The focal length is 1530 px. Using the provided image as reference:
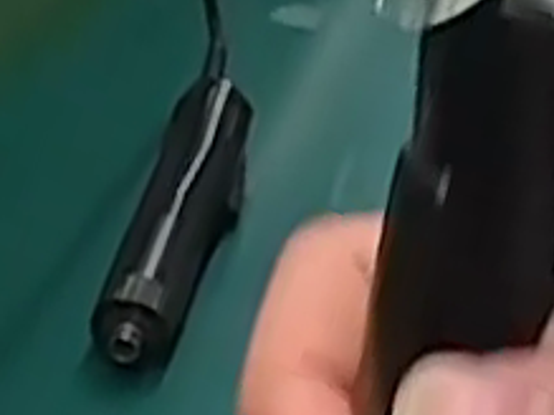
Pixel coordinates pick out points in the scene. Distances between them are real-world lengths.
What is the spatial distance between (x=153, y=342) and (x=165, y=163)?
4.55 inches

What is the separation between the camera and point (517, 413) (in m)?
0.169

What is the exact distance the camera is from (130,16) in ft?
3.660

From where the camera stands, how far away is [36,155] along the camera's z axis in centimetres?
119.3

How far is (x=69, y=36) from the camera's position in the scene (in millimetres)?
1132

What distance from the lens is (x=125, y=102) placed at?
116.8 cm

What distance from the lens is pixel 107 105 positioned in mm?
1169

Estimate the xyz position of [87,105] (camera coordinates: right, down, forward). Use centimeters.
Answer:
(-14.5, -7.9, 116.9)

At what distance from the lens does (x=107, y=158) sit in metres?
1.197

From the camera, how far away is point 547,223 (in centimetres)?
17.4

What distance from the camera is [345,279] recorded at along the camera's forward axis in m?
0.216

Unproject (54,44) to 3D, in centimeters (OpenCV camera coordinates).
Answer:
(-16.6, -12.2, 113.7)

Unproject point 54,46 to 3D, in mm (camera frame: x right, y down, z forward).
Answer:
(-166, -120, 1137)
